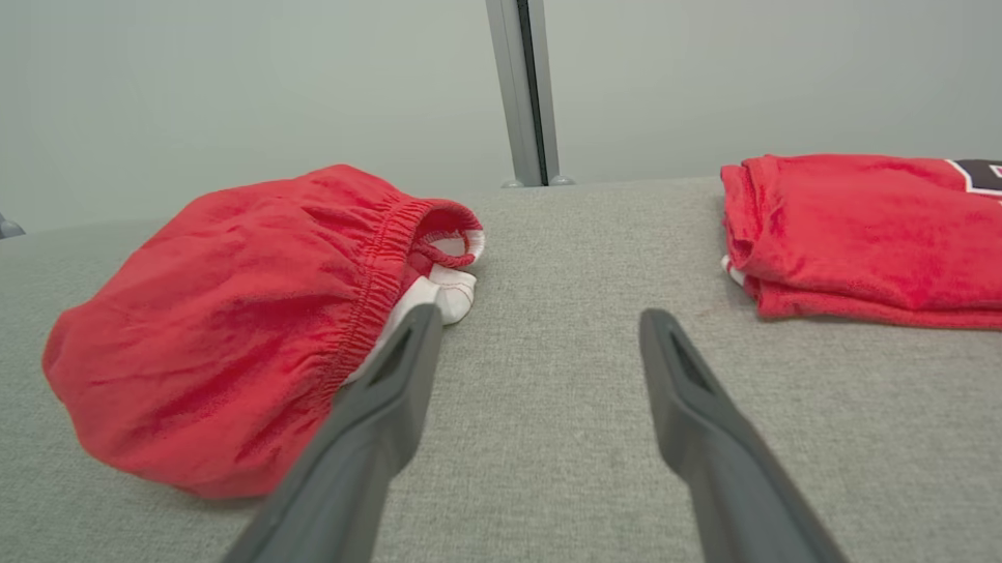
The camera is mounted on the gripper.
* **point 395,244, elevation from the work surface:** 0.054m
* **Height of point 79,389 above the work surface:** 0.059m
